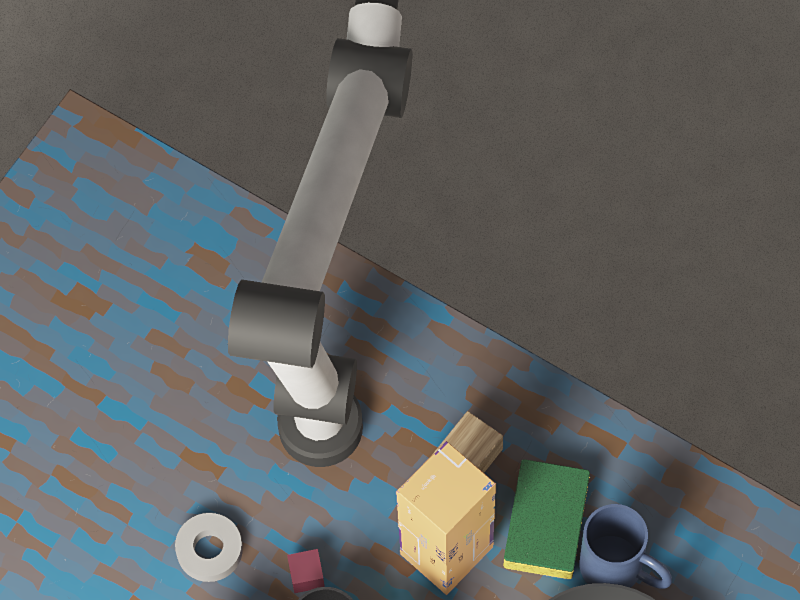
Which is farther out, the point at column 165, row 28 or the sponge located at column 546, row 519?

the point at column 165, row 28

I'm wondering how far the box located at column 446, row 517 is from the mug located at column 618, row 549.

1 foot

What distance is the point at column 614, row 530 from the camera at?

10 feet

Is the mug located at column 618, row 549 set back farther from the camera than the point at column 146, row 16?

nope

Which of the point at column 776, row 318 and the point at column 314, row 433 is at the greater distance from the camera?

the point at column 776, row 318

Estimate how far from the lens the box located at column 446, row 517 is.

9 feet

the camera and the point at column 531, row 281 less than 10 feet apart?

nope

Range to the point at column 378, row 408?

10 feet

